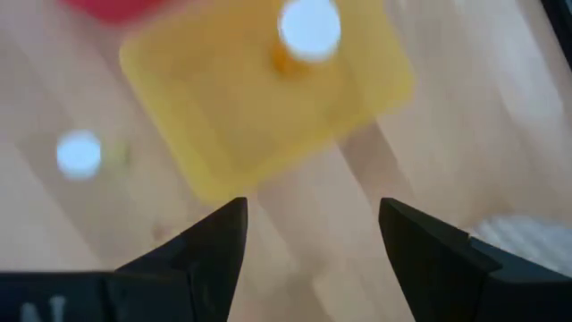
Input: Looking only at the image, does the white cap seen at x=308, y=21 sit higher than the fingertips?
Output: Yes
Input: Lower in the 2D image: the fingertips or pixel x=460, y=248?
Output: Pixel x=460, y=248
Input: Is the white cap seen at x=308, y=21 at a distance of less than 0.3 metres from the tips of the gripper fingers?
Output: Yes
